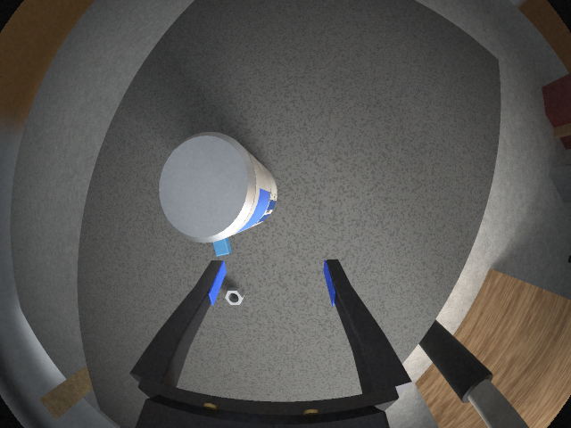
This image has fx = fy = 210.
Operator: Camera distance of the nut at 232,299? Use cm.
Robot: 24
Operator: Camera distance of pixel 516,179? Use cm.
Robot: 77
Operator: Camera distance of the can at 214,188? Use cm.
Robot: 12
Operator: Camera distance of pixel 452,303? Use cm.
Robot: 85
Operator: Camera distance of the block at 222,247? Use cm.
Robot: 23
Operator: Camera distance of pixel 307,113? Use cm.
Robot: 22
